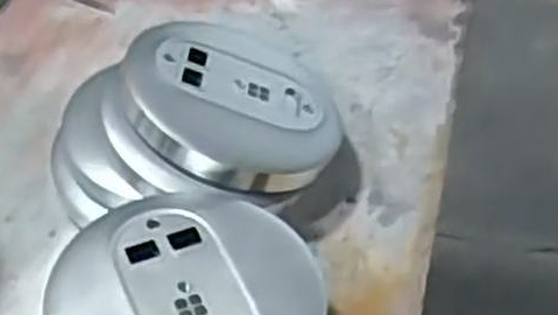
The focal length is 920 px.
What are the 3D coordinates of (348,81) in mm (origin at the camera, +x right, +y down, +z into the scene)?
(49, -54, 659)

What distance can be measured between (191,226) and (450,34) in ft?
1.07

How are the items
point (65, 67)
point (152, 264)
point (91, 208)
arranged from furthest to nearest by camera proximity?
point (65, 67), point (91, 208), point (152, 264)

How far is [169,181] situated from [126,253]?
0.06 metres

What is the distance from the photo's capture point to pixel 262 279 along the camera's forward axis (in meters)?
0.45

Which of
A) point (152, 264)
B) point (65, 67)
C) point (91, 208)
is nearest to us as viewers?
point (152, 264)

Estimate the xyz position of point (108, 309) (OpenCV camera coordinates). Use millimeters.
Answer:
(-80, 72, 426)

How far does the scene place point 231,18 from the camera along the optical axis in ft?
2.37

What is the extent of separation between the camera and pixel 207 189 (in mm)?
499

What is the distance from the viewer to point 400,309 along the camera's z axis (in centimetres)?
51.1

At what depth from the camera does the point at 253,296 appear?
0.44 meters

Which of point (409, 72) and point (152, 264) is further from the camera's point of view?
point (409, 72)

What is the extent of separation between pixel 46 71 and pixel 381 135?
24.9 cm

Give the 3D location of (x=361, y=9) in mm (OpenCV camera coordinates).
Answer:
(63, -113, 722)

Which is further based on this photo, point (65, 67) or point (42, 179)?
point (65, 67)

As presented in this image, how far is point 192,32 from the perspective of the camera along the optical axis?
561 millimetres

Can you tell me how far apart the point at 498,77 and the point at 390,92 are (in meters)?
1.22

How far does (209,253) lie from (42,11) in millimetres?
351

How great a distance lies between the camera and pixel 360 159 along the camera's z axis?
1.968 feet

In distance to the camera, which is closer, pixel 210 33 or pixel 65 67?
pixel 210 33

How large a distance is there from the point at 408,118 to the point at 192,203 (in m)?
0.20

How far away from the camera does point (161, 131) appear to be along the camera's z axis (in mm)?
510

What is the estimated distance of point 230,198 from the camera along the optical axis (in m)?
0.49
